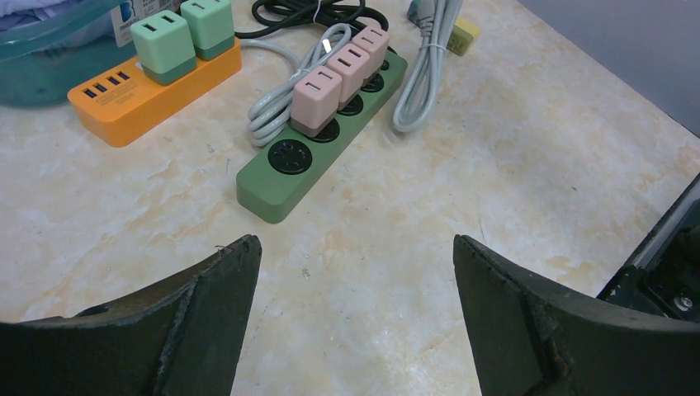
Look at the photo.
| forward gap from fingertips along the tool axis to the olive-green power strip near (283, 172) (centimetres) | 12.1 |
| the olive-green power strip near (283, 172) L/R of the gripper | left |
